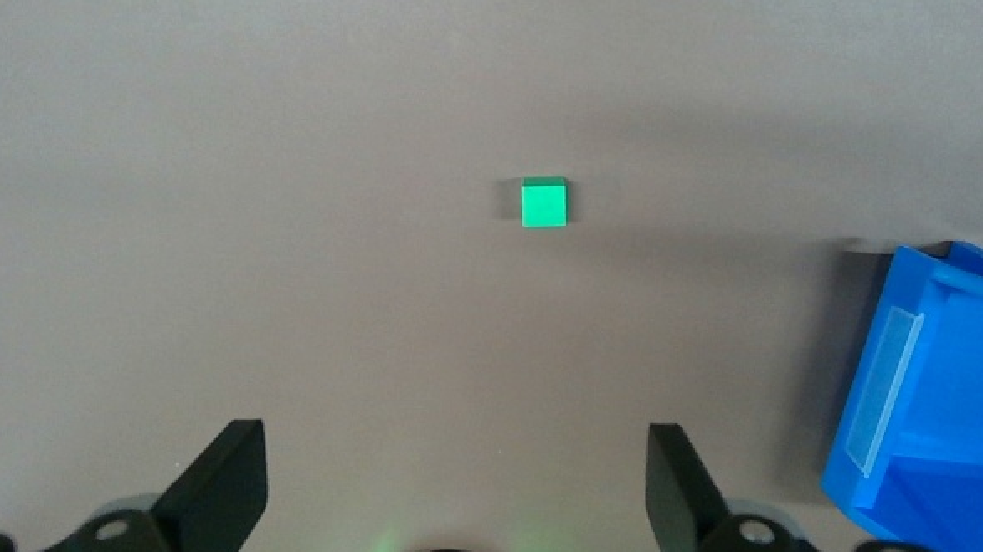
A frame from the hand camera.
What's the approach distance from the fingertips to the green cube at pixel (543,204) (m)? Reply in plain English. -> The remaining forward travel before the fingers are even with the green cube at pixel (543,204) is 0.348 m.
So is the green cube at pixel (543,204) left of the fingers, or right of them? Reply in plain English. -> The side of the gripper that the green cube at pixel (543,204) is on is the right.
